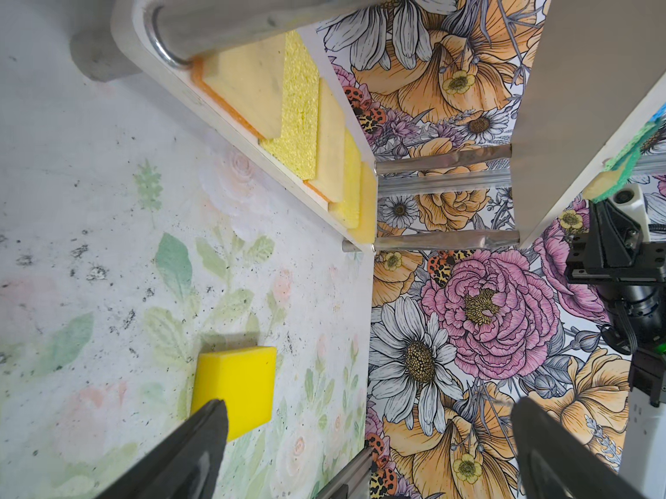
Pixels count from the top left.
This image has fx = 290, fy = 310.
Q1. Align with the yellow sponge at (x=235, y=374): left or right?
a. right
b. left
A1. b. left

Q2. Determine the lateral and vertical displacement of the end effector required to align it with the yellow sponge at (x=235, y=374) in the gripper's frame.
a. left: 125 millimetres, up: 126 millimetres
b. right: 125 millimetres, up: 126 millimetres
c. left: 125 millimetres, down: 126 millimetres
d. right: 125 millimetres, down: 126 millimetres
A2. c. left: 125 millimetres, down: 126 millimetres

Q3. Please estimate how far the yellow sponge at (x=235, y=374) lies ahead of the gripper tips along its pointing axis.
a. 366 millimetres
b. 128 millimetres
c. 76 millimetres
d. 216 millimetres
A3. b. 128 millimetres

